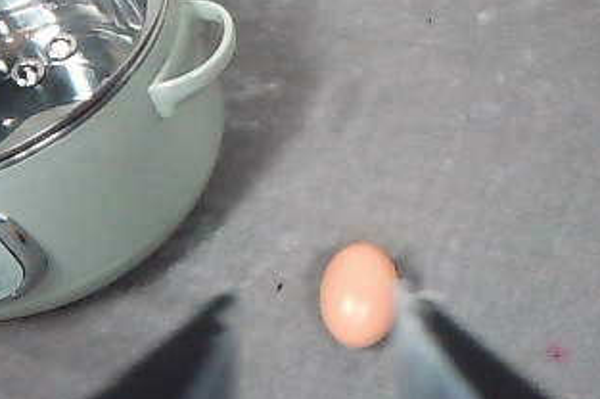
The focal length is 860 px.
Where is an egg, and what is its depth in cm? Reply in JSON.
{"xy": [361, 273], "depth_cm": 45.2}
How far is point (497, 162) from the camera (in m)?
0.53
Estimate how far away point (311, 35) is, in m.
0.63
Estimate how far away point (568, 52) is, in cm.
58.0
